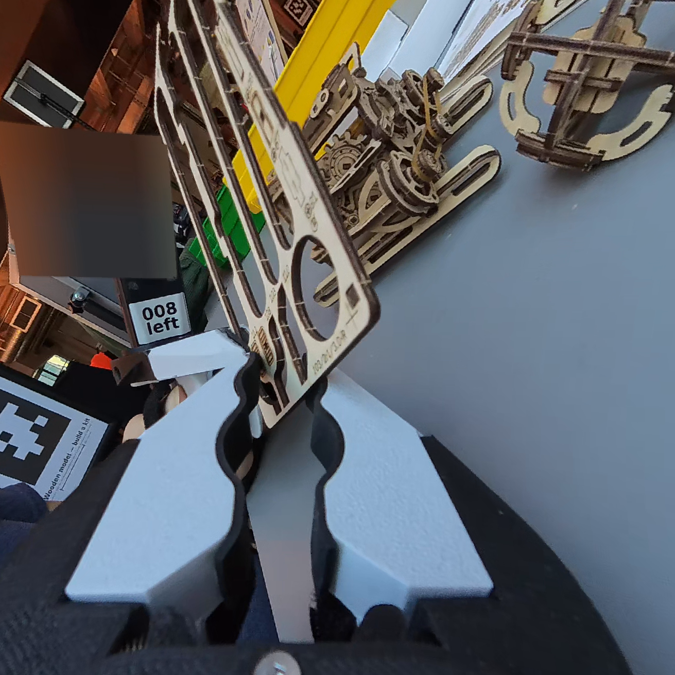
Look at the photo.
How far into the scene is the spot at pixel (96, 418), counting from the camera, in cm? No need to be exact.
81 centimetres.
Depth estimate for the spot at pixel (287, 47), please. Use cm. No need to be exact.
467 centimetres.
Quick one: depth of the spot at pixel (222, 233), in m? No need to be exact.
0.16 metres.
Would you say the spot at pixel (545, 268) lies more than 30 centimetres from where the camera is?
No.
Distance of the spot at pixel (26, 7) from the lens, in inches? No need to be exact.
160 inches.
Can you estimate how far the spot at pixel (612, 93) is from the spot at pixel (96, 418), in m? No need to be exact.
0.93 metres.
